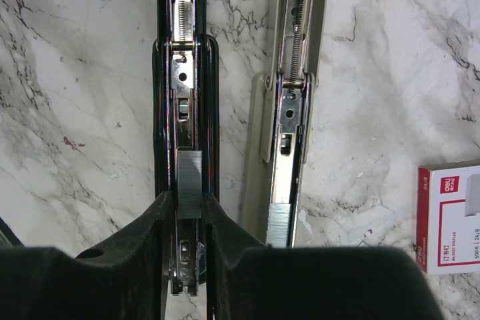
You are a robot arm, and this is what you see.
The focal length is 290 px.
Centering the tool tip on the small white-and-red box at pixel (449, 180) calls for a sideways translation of 150 mm right.
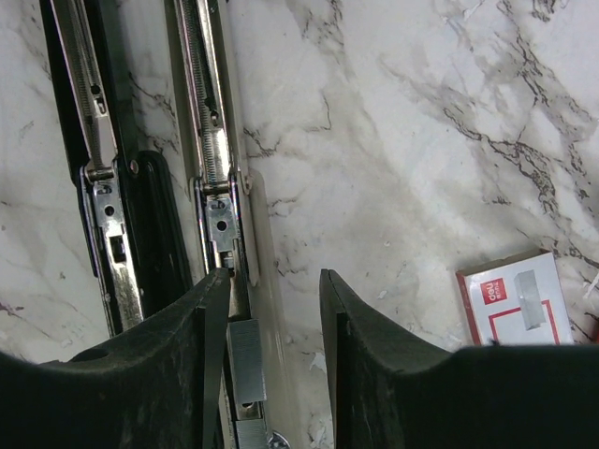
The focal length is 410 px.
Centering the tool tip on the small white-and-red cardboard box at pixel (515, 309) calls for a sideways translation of 103 mm right.
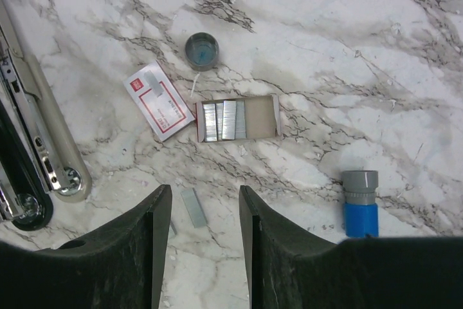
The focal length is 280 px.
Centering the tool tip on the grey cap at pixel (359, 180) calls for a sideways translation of 129 mm right.
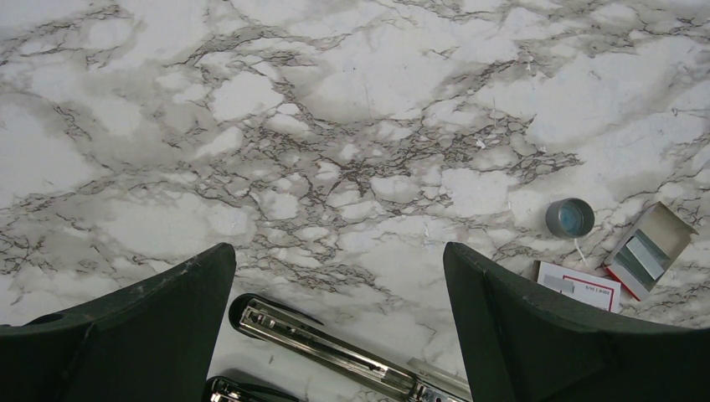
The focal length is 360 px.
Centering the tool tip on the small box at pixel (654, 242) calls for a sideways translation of 254 mm right.
